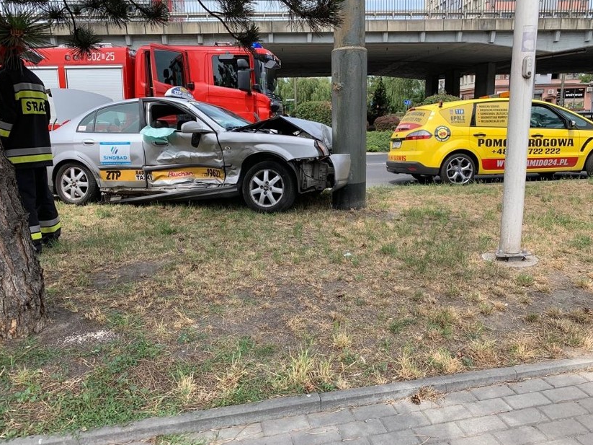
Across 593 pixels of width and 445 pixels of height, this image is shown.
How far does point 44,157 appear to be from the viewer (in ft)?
16.1

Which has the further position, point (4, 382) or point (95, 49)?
point (95, 49)

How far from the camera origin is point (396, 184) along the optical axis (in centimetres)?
1037

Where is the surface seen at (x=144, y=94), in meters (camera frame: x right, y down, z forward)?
(-3.46, -2.90, 11.08)

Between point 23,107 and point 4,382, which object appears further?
point 23,107

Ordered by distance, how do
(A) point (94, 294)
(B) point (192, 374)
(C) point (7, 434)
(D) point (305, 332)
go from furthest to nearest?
(A) point (94, 294)
(D) point (305, 332)
(B) point (192, 374)
(C) point (7, 434)

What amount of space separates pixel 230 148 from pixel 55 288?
318cm

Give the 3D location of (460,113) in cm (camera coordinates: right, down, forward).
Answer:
(313, -207, 925)

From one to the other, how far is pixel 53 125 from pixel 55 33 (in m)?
8.60

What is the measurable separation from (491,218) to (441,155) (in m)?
3.12

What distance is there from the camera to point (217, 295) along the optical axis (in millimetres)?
3863

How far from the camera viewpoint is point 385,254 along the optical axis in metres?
4.83

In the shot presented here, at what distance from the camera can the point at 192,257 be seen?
479cm

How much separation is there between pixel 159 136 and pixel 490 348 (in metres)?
5.25

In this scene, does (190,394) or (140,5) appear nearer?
(190,394)

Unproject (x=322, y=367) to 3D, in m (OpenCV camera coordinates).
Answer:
(0.15, 0.83, 2.80)

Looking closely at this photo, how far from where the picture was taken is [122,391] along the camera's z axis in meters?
2.62

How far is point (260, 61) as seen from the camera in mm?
11087

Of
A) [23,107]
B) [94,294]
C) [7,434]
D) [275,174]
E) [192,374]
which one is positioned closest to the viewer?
[7,434]

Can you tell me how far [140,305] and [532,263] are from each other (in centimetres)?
347

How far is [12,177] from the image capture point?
325 centimetres

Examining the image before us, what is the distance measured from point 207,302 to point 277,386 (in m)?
1.25

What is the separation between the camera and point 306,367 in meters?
2.78
